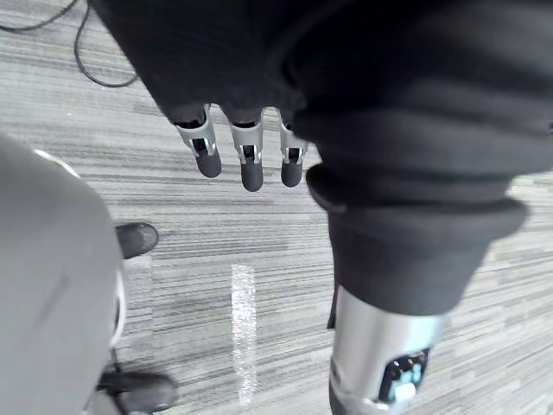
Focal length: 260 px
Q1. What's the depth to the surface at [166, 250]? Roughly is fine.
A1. about 57 centimetres

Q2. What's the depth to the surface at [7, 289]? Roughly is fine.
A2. about 11 centimetres

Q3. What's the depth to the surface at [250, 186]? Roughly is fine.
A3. about 19 centimetres

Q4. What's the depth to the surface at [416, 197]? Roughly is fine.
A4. about 6 centimetres

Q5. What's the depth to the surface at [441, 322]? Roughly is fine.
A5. about 8 centimetres

